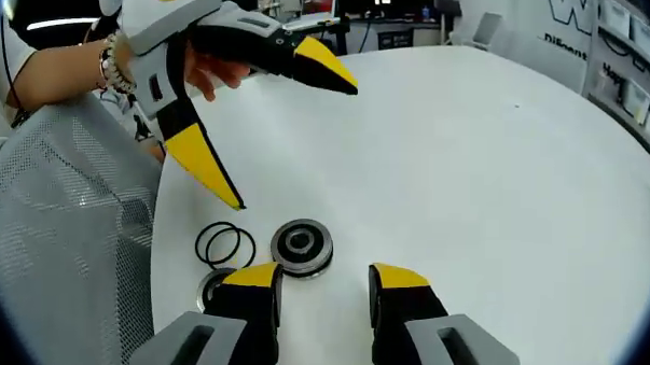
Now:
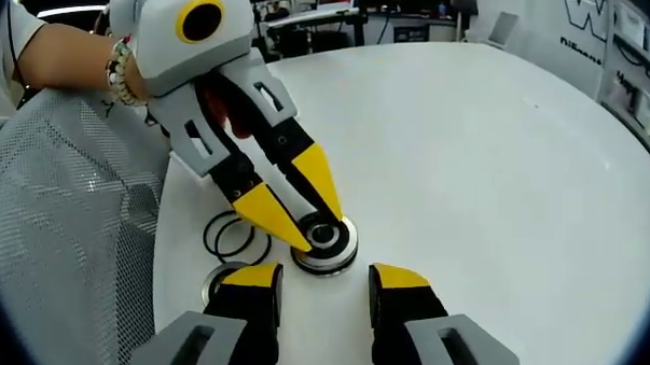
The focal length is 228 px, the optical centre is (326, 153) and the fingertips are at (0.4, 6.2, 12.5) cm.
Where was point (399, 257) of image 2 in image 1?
[394, 257]
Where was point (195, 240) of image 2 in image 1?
[188, 249]
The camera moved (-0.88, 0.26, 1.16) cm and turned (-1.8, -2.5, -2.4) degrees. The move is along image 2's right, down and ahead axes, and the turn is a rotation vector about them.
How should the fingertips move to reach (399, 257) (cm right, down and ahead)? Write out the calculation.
Same point in image 1: (394, 257)
Lens distortion: too large to triangulate
Depth ≈ 13.2 cm
Right of the camera ≈ 4.8 cm
Down from the camera ≈ 6.8 cm
Offset = (right, down, depth) − fingertips = (4.8, 6.8, 13.2) − (0.4, 6.2, 12.5) = (4.4, 0.6, 0.7) cm
Between the fingers? maybe
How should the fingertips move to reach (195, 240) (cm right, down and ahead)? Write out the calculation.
Same point in image 1: (188, 249)
Lens distortion: too large to triangulate
Depth ≈ 15.0 cm
Right of the camera ≈ -10.3 cm
Down from the camera ≈ 6.9 cm
Offset = (right, down, depth) − fingertips = (-10.3, 6.9, 15.0) − (0.4, 6.2, 12.5) = (-10.7, 0.7, 2.5) cm
Between the fingers? no
